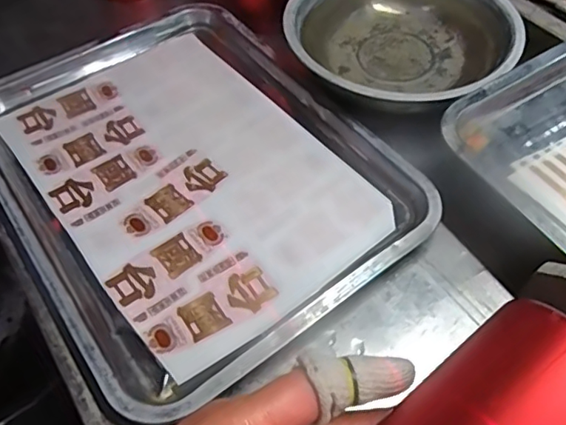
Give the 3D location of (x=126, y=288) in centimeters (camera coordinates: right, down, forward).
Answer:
(-10.7, 5.1, 38.7)

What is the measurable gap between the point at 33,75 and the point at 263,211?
0.26 meters

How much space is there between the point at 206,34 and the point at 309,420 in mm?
421

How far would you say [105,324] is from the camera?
0.37 m

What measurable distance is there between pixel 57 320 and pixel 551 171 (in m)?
0.34

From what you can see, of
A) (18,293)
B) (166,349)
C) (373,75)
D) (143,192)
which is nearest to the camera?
(166,349)

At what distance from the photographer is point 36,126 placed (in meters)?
0.48

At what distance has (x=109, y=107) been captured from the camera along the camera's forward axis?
495mm

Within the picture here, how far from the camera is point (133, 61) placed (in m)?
0.53

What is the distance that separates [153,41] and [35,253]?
253 millimetres

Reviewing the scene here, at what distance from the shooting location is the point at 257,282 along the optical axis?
38.7 centimetres

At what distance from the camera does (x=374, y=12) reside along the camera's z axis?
0.53 metres

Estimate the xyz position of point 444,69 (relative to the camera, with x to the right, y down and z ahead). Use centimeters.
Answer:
(14.8, -13.0, 48.9)

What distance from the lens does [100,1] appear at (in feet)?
1.93

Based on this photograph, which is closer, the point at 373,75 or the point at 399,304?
the point at 399,304

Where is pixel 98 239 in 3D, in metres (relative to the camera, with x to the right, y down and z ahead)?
(-0.135, 0.019, 0.413)

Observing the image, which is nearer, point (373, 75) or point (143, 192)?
point (143, 192)

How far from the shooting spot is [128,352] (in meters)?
0.36

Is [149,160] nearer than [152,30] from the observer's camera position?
Yes

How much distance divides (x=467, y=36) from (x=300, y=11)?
15.9cm

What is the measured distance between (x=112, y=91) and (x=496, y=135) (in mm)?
337

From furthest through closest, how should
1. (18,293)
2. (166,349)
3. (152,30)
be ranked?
(18,293) → (152,30) → (166,349)

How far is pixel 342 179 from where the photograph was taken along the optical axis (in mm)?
434
